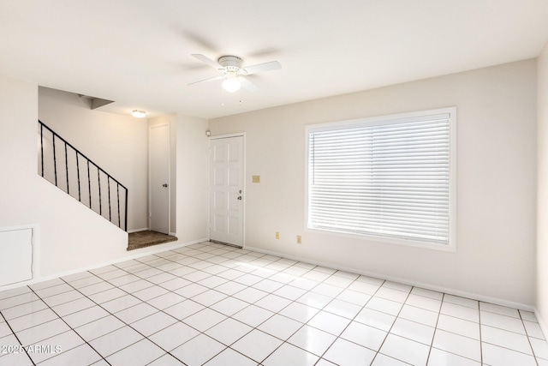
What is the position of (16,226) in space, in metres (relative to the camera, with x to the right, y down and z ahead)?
(-3.15, 0.53, 3.33)

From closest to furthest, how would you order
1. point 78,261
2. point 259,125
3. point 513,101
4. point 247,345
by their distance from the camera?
point 247,345 → point 513,101 → point 78,261 → point 259,125

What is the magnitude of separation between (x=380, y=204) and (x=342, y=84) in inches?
65.4

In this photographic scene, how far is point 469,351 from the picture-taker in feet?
7.15

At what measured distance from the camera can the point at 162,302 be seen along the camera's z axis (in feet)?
9.75

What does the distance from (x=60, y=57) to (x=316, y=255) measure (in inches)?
157

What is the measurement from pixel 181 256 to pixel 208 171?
1.86 meters

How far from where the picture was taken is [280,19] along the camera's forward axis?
2.08 m

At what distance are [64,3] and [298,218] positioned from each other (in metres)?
3.63

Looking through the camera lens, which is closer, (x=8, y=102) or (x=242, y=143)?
(x=8, y=102)

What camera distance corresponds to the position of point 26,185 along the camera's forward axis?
3.42 meters

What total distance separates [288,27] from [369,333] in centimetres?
270

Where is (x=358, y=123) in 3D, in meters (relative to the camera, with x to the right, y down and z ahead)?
(1.18, -0.84, 3.79)

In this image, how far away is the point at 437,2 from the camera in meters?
1.88

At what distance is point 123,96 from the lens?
4098 mm

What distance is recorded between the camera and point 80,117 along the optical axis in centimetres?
493

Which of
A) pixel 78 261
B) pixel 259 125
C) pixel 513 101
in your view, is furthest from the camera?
pixel 259 125

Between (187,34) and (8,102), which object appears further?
(8,102)

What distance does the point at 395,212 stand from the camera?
3.54m

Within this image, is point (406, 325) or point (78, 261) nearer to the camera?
point (406, 325)

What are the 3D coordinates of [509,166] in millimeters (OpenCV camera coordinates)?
(2462, -170, 2850)

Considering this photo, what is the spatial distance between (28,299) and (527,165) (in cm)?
550

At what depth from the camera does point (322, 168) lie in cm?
418
